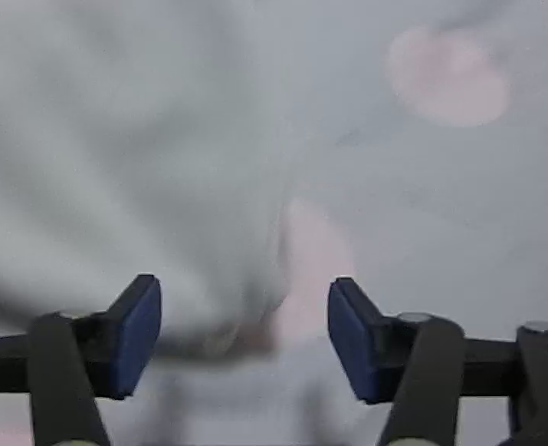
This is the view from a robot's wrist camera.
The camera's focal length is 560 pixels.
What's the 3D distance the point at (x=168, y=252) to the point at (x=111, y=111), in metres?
roughly 0.064 metres

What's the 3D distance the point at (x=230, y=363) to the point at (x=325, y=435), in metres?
roughly 0.048 metres

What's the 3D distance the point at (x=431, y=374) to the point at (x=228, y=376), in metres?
roughly 0.152 metres

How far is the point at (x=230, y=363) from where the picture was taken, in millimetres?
roughly 223 millimetres

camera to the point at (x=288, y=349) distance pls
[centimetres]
roughly 22.9 centimetres

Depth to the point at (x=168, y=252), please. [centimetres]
roughly 22.7 centimetres

